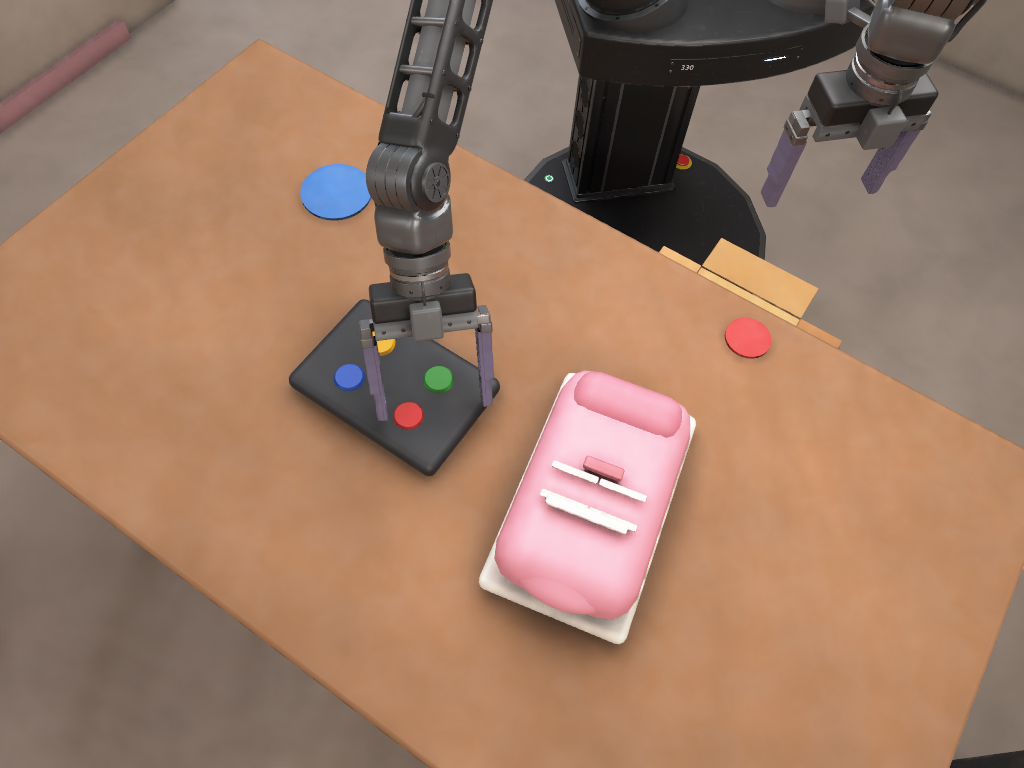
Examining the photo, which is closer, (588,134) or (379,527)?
(379,527)

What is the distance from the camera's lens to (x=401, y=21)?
2513 millimetres

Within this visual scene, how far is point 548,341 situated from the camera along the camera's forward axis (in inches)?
41.48

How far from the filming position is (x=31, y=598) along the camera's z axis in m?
1.65

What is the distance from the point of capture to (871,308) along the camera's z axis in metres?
2.07

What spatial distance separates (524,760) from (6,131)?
226.3 cm

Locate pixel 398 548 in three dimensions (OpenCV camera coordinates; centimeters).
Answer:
(-12.7, 18.5, 91.7)

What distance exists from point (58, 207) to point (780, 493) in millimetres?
1027

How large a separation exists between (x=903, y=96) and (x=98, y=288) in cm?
96.6

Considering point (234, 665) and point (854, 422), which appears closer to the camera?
point (854, 422)

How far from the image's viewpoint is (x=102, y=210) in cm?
112.7

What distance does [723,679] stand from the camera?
0.86m

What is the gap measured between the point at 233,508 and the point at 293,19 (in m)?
2.04

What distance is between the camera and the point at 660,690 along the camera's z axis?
856 mm

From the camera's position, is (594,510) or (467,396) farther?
(467,396)

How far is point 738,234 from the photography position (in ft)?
6.05

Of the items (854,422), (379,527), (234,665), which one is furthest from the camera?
(234,665)

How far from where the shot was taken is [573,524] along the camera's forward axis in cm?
85.4

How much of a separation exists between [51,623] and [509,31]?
2012mm

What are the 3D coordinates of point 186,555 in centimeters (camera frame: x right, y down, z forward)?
(-36.0, 19.0, 90.4)

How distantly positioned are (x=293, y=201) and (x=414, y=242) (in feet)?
1.37

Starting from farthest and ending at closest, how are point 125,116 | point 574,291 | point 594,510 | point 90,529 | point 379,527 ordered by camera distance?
point 125,116 > point 90,529 > point 574,291 > point 379,527 > point 594,510

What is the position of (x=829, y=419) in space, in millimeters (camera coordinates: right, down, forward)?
(395, 44, 1015)
